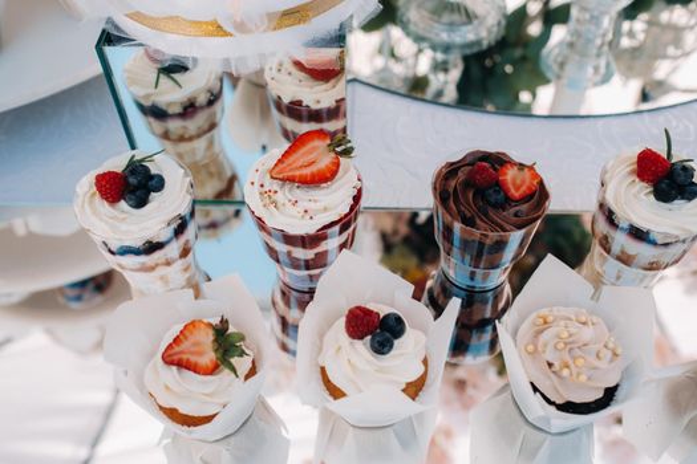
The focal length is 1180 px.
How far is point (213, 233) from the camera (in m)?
0.763
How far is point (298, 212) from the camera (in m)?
0.622
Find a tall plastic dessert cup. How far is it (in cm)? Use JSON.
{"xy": [153, 247], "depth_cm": 63.7}
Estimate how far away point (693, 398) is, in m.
0.635
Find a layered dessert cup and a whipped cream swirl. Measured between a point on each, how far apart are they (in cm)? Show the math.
Layered dessert cup: at (303, 218), depth ≈ 62.0 cm
Whipped cream swirl: at (130, 216), depth ≈ 62.2 cm
Gap in the image plane ≈ 9.1 cm
Depth gap = 62.2 - 62.0 = 0.2 cm
Straight-line distance = √(gap in the image plane² + depth gap²) = √(9.1² + 0.2²) = 9.1 cm
